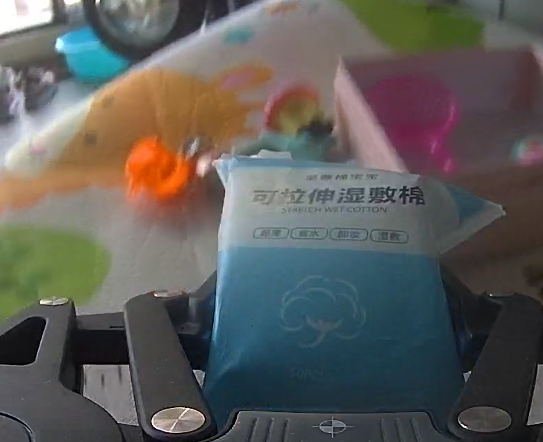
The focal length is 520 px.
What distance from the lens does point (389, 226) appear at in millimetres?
112

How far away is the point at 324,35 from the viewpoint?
583 mm

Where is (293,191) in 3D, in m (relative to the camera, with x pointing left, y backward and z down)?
(-0.005, -0.118, -0.007)

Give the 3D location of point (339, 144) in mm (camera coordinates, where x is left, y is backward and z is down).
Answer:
(-54, -413, -62)

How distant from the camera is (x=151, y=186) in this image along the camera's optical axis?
0.391 m

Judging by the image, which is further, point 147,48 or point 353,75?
point 147,48

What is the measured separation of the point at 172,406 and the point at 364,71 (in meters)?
0.408

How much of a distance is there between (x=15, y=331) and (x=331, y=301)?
2.48 inches

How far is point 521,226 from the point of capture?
30.0 cm

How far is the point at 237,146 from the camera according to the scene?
459mm

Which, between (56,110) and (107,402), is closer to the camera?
(107,402)

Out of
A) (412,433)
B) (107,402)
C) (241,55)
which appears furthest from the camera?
(241,55)

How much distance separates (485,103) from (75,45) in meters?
2.042

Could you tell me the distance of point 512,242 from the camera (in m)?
0.307

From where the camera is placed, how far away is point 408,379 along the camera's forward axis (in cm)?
9.6

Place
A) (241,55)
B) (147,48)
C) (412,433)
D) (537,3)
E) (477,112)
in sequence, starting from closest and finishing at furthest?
(412,433) → (477,112) → (241,55) → (537,3) → (147,48)

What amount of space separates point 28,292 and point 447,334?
302 millimetres

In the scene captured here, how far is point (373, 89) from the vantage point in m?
0.436

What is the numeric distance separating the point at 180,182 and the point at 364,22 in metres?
0.353

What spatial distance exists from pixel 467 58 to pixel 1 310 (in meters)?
0.434

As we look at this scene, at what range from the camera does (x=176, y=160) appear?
39.5cm

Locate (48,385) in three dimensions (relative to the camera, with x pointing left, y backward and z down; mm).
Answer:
(34, -72, 26)

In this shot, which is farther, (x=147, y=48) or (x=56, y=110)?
(x=56, y=110)
